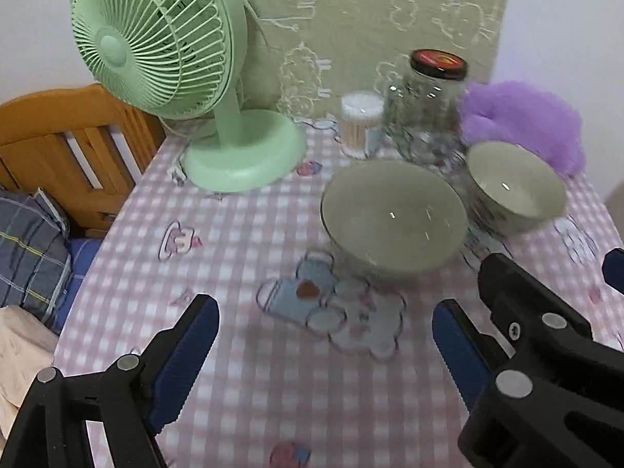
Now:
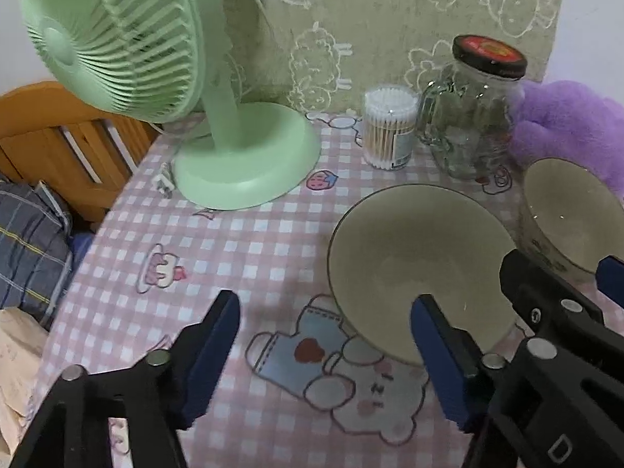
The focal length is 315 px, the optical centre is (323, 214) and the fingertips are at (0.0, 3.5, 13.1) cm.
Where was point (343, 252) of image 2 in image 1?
[334, 210]
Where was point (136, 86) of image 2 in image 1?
[178, 84]
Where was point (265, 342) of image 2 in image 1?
[271, 287]
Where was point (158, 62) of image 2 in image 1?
[198, 62]
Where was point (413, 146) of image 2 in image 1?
[381, 139]
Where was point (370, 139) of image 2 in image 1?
[346, 135]
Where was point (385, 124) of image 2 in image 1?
[358, 121]
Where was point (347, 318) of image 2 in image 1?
[337, 262]
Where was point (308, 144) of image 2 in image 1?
[297, 141]
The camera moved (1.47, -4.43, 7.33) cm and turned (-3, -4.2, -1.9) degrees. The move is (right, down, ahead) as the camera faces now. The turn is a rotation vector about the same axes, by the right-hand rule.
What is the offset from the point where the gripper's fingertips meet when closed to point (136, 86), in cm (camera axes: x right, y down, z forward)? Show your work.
Same point in image 1: (178, 84)
Lens distortion: too large to triangulate
Depth by eye ≈ 15.7 cm
Right of the camera ≈ -11.5 cm
Down from the camera ≈ -7.9 cm
Offset = (right, down, depth) − fingertips = (-11.5, -7.9, 15.7) − (0.0, 3.5, 13.1) = (-11.5, -11.4, 2.6) cm
Between the fingers? no
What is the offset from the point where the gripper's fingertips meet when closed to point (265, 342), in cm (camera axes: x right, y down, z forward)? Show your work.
Same point in image 1: (271, 287)
Lens distortion: too large to triangulate
Depth by eye ≈ 22.0 cm
Right of the camera ≈ -4.4 cm
Down from the camera ≈ 9.7 cm
Offset = (right, down, depth) − fingertips = (-4.4, 9.7, 22.0) − (0.0, 3.5, 13.1) = (-4.4, 6.2, 8.9) cm
Between the fingers? no
